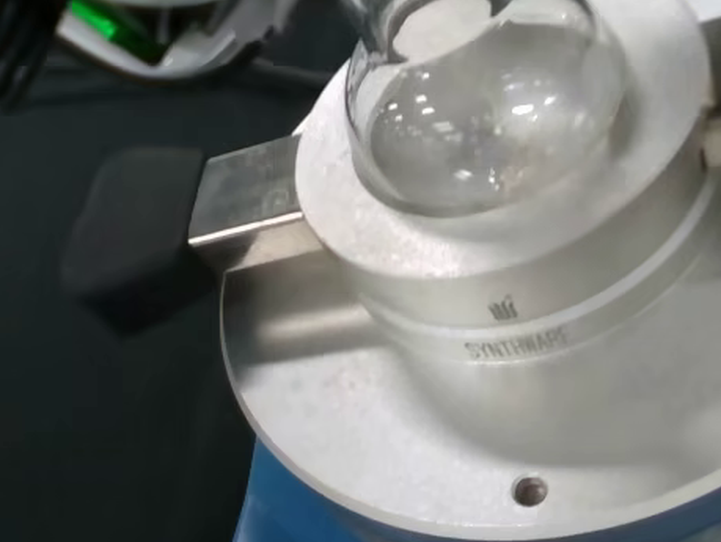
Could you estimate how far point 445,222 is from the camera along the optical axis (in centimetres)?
16.7

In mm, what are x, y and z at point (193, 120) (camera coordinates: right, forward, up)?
(-74, 426, 67)

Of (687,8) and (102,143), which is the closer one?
(687,8)

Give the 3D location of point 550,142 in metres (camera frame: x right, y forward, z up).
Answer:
(0.031, 0.160, 0.021)

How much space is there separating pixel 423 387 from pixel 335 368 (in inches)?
0.80

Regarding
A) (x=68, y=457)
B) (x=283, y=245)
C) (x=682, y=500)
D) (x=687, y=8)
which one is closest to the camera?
(x=682, y=500)

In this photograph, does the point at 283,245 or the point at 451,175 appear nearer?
the point at 451,175

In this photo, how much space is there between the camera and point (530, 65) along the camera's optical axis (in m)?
0.160

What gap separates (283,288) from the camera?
21.0 centimetres

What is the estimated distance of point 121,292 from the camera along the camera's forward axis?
0.659ft

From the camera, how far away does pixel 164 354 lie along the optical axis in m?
0.348

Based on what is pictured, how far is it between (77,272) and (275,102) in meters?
0.221

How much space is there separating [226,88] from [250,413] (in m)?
0.263

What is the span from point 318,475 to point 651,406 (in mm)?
61

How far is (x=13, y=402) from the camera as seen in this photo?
36.5cm

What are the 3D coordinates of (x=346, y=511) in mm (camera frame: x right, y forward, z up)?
(-3, 175, -44)

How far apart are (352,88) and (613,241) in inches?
2.14

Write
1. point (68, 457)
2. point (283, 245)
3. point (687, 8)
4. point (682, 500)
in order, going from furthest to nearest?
point (68, 457) > point (283, 245) > point (687, 8) > point (682, 500)

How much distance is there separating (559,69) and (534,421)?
0.060m

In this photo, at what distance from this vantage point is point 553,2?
164 mm

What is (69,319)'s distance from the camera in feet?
1.248

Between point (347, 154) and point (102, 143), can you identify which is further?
point (102, 143)

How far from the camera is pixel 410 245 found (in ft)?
0.548
